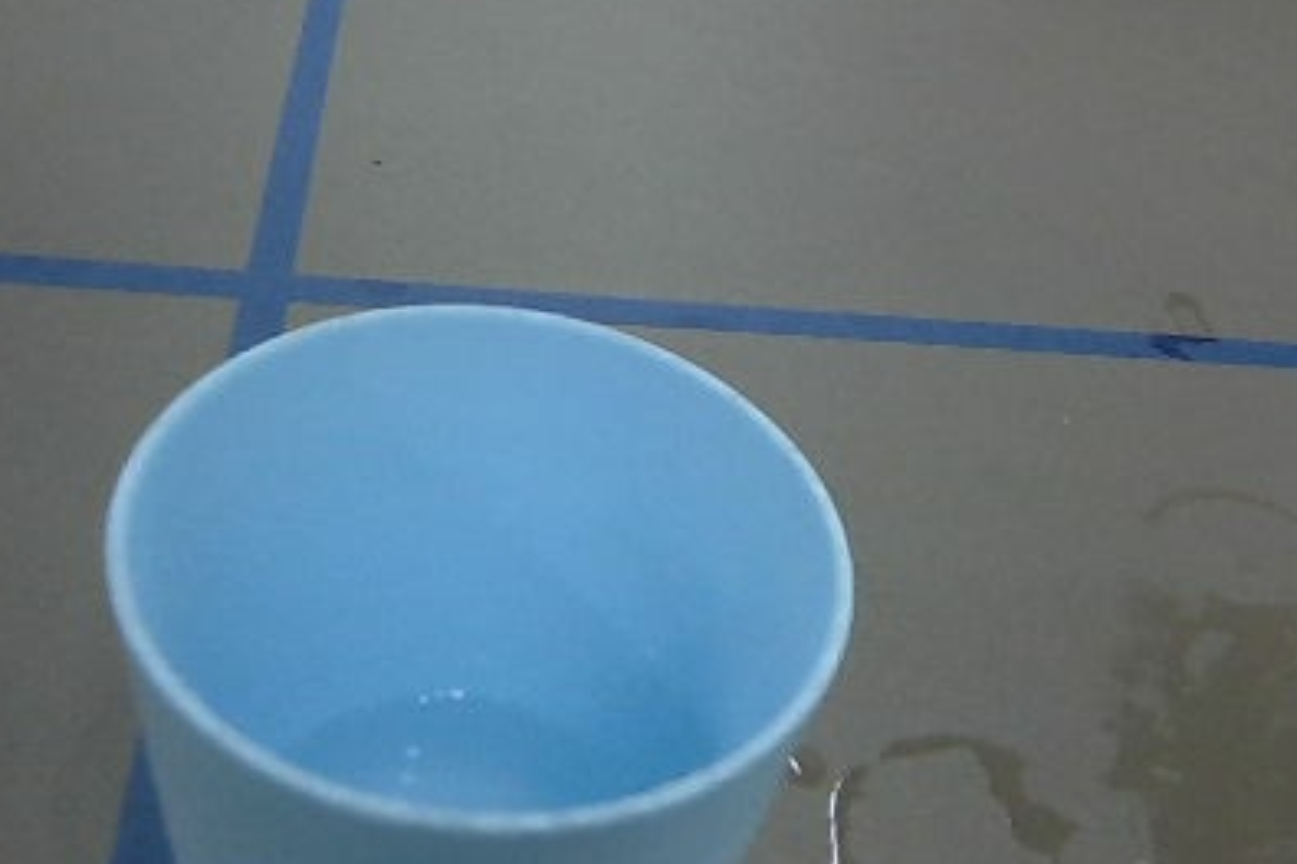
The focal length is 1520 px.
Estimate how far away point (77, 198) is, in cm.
34.8
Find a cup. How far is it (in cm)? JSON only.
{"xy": [481, 589], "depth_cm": 20.7}
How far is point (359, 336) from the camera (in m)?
0.182
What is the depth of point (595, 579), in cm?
20.1
